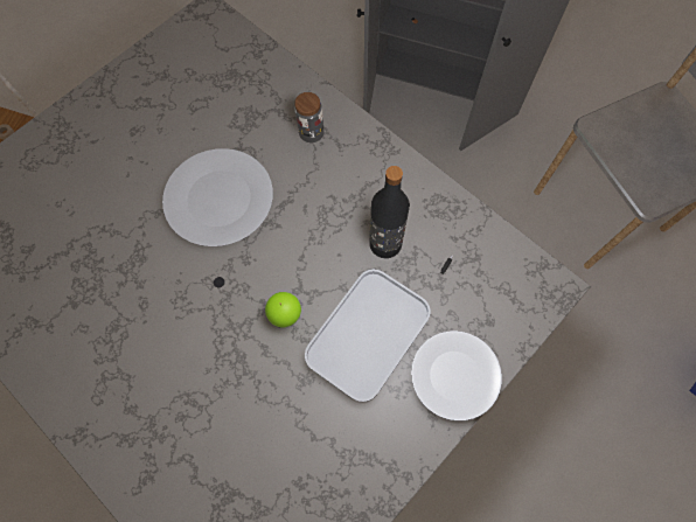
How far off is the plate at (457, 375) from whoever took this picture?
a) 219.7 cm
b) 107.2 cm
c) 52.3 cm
b)

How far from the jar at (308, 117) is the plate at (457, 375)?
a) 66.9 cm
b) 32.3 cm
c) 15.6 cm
a)

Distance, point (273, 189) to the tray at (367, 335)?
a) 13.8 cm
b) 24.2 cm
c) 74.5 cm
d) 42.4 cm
d)

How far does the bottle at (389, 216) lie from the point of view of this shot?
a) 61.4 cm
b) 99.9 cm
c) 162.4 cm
b)

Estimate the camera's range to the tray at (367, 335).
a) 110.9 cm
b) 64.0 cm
a)

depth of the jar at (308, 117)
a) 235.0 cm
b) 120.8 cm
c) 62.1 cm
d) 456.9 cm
b)

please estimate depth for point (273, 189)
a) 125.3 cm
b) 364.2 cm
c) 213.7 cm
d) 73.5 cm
a)

